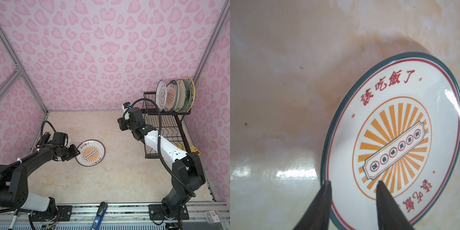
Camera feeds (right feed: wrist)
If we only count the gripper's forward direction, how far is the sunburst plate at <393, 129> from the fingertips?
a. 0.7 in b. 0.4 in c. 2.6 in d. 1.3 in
c.
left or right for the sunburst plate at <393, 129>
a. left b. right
b.
